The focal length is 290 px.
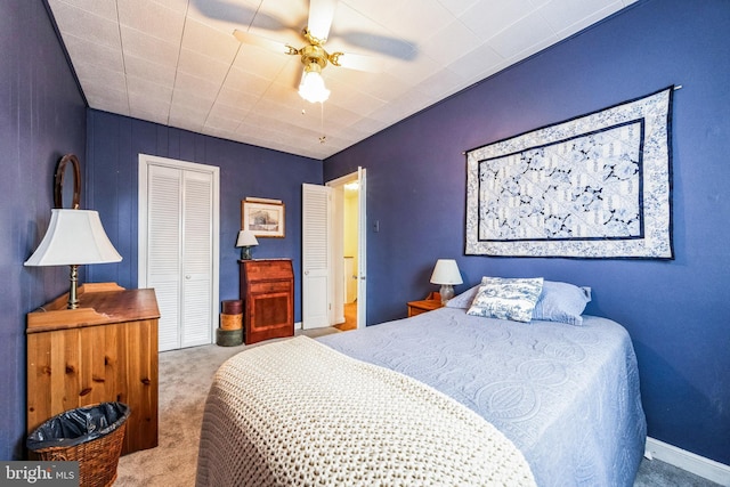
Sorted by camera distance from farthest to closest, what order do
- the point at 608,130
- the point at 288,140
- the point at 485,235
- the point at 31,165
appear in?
the point at 288,140
the point at 485,235
the point at 608,130
the point at 31,165

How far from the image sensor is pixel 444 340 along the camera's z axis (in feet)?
4.93

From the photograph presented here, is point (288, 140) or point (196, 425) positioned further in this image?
point (288, 140)

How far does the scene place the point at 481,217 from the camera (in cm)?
255

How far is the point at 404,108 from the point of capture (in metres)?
3.11

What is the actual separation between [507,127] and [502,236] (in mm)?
910

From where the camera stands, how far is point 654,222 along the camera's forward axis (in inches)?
66.3

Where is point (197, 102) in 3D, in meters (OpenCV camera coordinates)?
(-1.68, -1.42, 2.93)

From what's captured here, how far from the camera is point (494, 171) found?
8.09 ft

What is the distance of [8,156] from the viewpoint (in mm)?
1297

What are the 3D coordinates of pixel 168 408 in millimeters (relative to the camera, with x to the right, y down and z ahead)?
(-1506, 1266, 2232)

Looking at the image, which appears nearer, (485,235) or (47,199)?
(47,199)

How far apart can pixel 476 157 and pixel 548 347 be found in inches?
69.6

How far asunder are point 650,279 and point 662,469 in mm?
1044

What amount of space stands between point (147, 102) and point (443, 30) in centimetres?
290

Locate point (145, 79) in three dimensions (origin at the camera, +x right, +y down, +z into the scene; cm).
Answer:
(-192, -144, 255)

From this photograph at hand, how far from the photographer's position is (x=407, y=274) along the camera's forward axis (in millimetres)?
3312

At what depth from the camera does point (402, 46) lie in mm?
2117

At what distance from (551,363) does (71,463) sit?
6.84 ft

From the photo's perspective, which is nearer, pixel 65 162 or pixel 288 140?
pixel 65 162

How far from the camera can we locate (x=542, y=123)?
86.7 inches

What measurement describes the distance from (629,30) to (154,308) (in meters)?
3.55

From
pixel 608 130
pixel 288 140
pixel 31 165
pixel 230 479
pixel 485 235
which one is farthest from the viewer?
pixel 288 140
